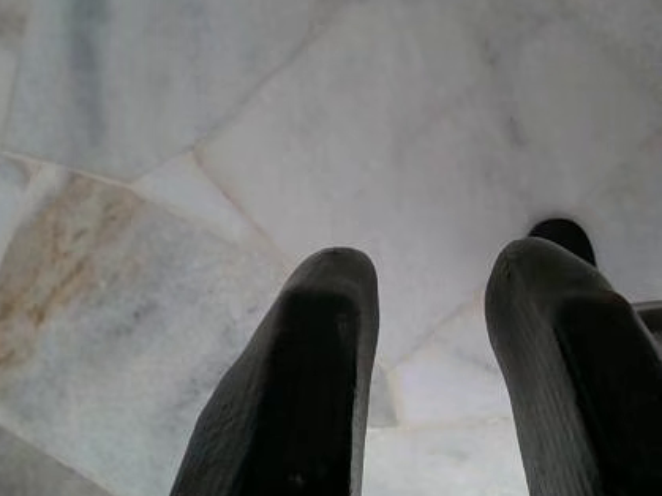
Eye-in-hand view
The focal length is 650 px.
Is the marble floor at (351, 86) out past 47 centimeters from the camera?
A: Yes B: No
=> A
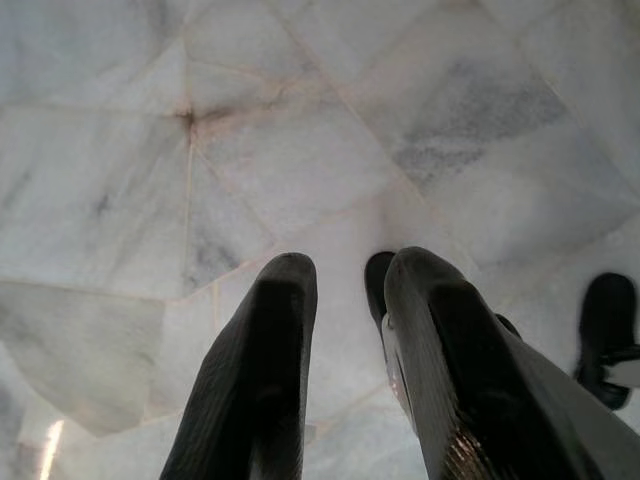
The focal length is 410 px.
Is the floor at (301, 119) out past 29 centimeters from the camera?
A: Yes B: No
=> A
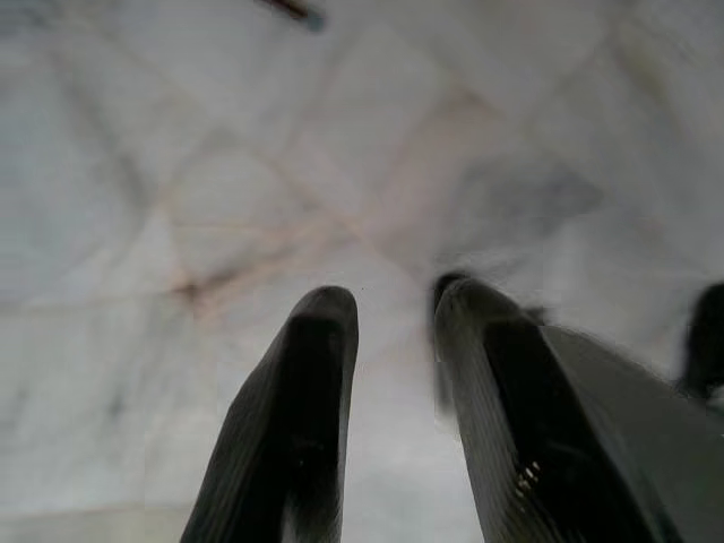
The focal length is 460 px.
Is the surface at (39, 371) out past 50 centimeters from the camera?
A: Yes B: No
=> A
